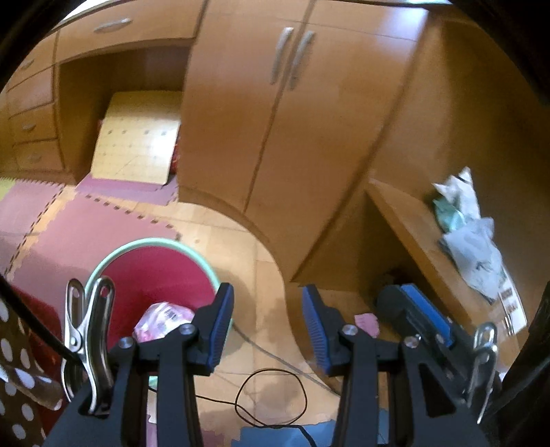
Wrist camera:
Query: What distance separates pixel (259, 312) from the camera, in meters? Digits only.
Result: 0.581
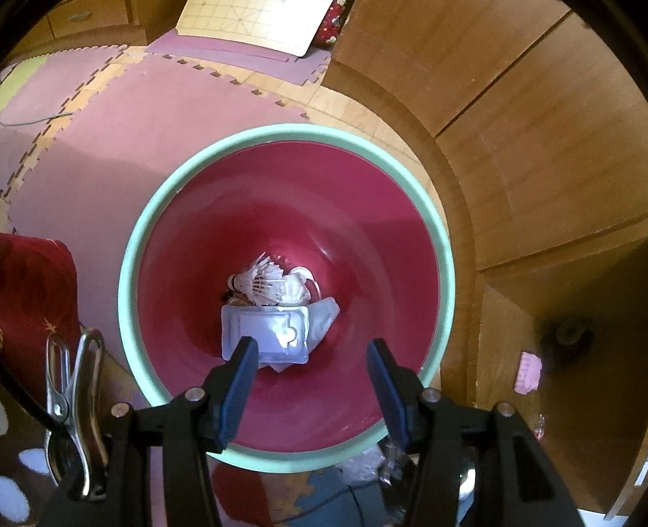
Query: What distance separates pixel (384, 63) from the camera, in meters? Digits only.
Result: 0.403
